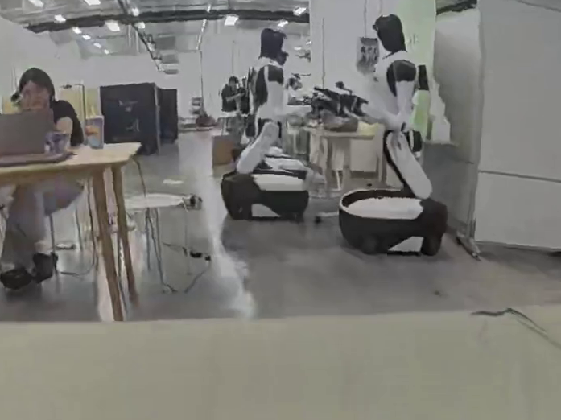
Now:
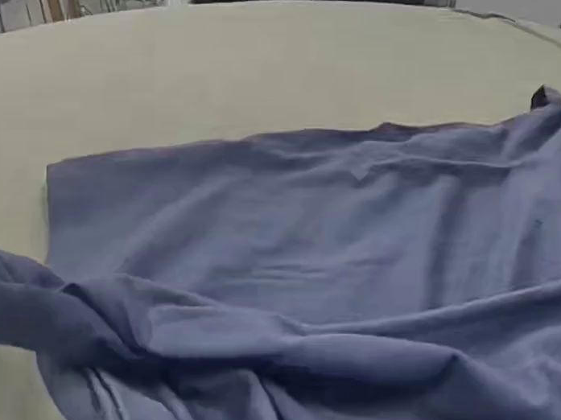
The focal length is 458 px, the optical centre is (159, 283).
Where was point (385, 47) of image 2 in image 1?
[404, 419]
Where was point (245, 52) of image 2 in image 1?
out of view
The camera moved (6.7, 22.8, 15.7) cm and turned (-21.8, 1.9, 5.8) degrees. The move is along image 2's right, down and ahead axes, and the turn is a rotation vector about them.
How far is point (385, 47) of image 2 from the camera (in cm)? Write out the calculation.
Match in image 1: (404, 419)
Lens distortion: too large to triangulate
Depth by eye ≈ 49.2 cm
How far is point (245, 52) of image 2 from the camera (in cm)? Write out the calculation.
Match in image 1: out of view, so can't triangulate
Depth by eye ≈ 49.0 cm
